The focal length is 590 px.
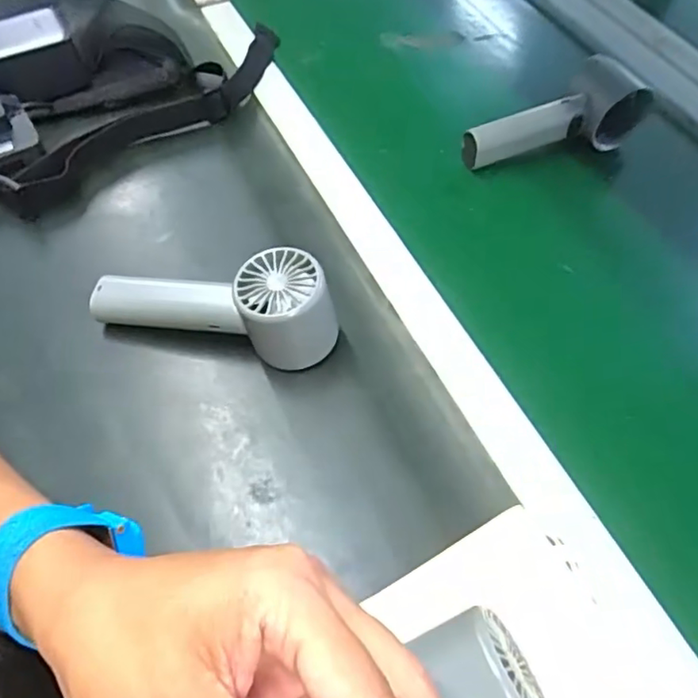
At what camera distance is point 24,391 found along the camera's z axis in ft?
1.258

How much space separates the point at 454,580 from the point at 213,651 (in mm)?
181

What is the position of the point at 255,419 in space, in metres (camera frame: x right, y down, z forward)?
(-0.058, 0.043, 0.366)

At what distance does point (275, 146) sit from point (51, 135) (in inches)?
7.13

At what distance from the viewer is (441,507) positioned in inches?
12.95

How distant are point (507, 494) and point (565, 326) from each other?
6.41 inches

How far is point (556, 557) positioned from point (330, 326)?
18.4cm

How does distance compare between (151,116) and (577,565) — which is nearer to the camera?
(577,565)

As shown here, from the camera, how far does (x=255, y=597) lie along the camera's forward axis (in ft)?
0.519

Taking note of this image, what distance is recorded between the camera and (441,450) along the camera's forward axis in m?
0.348

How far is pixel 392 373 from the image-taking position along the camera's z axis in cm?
37.9

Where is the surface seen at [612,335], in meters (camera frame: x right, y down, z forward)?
(0.190, -0.010, 0.427)

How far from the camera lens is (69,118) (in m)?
0.505

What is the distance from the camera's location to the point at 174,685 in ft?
0.497

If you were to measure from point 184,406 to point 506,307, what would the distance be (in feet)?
0.803

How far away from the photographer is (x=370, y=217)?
1.472ft

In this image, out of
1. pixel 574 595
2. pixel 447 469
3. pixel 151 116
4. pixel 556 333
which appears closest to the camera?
pixel 574 595

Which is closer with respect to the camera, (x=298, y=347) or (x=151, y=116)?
(x=298, y=347)

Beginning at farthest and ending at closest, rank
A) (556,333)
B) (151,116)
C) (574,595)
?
(151,116) → (556,333) → (574,595)

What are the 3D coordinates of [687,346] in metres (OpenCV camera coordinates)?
(0.244, -0.002, 0.427)

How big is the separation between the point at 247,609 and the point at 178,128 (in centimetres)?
44.6

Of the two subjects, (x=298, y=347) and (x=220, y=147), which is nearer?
(x=298, y=347)

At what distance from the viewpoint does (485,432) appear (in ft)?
1.163
